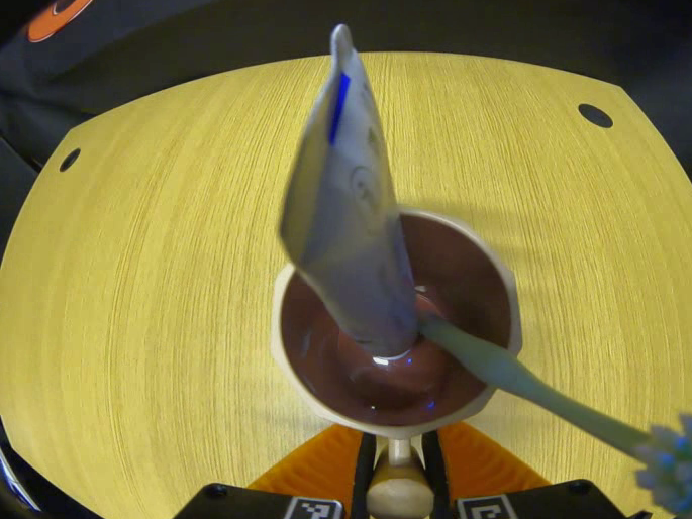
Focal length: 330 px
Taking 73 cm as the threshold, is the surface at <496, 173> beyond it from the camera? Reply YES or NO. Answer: NO.
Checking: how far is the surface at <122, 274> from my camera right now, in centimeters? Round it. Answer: Approx. 31 cm.
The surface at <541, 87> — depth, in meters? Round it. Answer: Approx. 0.34 m.
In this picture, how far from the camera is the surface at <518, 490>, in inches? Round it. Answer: Approx. 2 in.
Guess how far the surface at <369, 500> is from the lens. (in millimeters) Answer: Approx. 69 mm.
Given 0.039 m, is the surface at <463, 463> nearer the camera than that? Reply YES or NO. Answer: NO.
